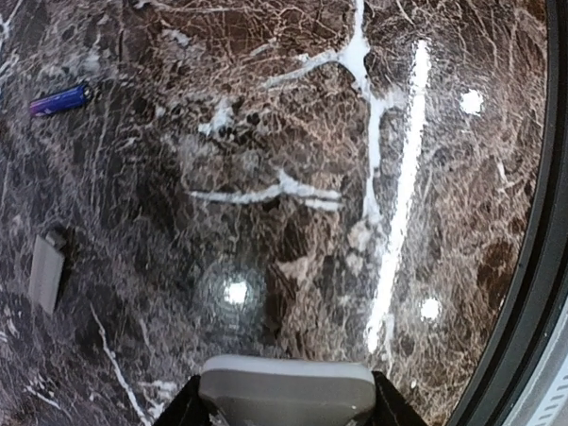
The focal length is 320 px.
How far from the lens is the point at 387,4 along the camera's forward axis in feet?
0.414

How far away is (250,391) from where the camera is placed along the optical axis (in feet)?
0.233

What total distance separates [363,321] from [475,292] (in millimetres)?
65

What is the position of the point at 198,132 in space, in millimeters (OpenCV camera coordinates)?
(-39, -37, 143)

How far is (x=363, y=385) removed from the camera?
7.2 cm

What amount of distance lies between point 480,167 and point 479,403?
164 mm

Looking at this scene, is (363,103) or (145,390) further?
(145,390)

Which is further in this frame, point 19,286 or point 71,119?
point 19,286

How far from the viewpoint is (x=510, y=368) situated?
164 millimetres

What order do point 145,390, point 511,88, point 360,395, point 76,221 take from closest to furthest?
1. point 360,395
2. point 511,88
3. point 76,221
4. point 145,390

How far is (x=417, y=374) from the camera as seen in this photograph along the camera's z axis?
0.166 m

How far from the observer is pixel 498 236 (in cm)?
14.7

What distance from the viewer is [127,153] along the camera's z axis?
146 millimetres

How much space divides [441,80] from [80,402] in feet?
1.042

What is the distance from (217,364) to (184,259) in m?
0.088

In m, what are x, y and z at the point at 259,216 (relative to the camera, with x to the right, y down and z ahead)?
(-0.011, 0.002, 0.150)

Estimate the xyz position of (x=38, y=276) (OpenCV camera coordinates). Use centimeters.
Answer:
(-15.3, 3.9, 15.8)

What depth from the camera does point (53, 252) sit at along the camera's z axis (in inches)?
5.89

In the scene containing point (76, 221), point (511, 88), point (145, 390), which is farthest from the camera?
point (145, 390)

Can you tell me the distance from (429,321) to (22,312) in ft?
0.881

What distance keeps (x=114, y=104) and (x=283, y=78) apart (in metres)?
0.085

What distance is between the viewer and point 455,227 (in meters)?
0.147

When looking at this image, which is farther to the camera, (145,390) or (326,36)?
(145,390)
